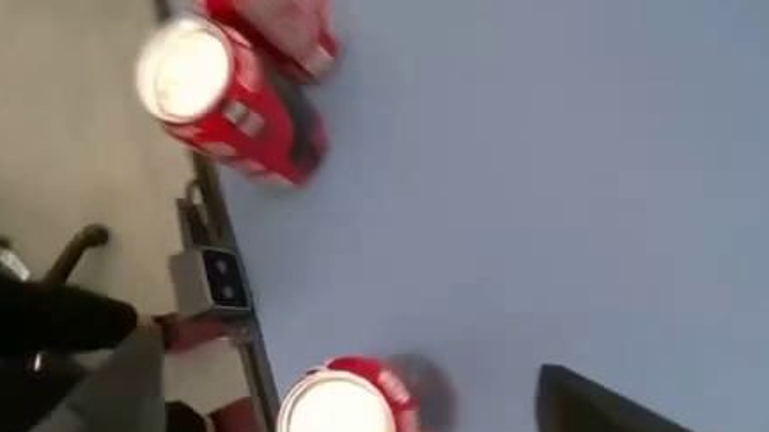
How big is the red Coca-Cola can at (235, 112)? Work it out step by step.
True span ≈ 12.9 cm
Edge pixels: (154, 36), (308, 180)
Span in pixels = sqrt((308 - 154)^2 + (180 - 36)^2) = 211 px
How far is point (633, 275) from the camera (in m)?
0.313
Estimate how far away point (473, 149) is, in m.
0.351
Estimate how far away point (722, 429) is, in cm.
29.2
